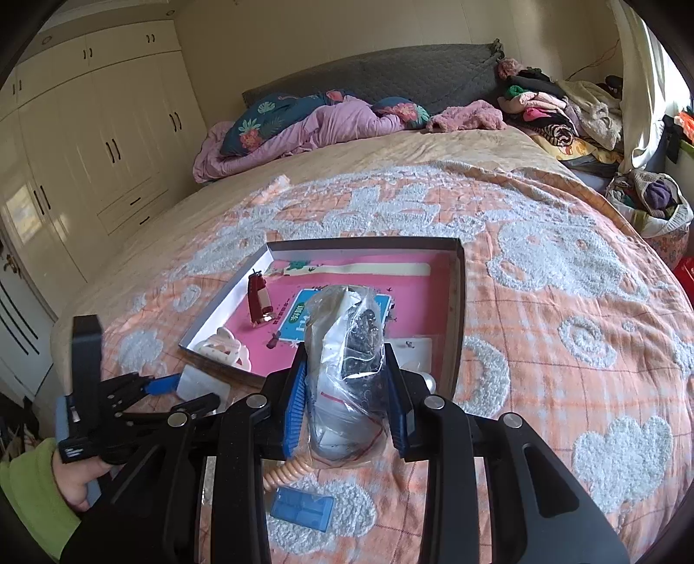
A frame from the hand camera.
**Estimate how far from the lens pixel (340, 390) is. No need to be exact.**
Approx. 0.09 m

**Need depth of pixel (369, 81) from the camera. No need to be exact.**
Approx. 1.52 m

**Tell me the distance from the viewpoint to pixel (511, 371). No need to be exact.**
Approx. 0.19 m

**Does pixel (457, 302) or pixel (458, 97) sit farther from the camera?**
Pixel (458, 97)

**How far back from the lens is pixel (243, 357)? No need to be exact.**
Approx. 0.27 m

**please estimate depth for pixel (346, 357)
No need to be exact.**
Approx. 0.10 m

